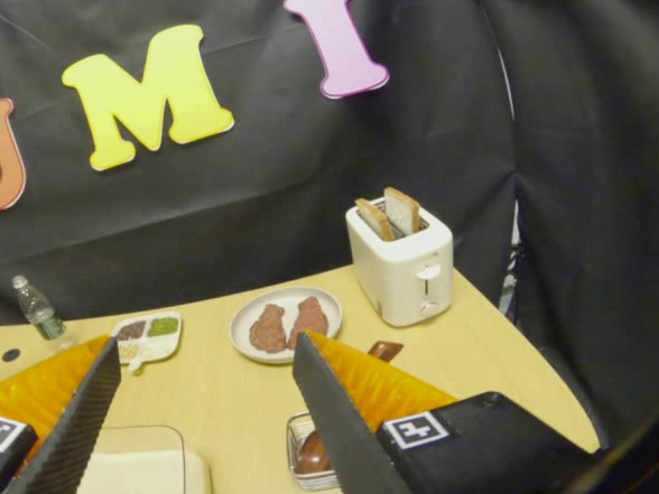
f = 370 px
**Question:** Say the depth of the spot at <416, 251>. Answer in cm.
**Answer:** about 53.2 cm

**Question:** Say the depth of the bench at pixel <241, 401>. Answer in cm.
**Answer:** about 50.6 cm

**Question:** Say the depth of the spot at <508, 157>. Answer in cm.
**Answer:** about 94.7 cm

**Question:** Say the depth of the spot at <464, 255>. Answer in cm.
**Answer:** about 105.4 cm

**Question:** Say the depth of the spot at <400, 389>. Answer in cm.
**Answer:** about 11.3 cm

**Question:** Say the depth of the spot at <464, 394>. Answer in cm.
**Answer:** about 44.7 cm

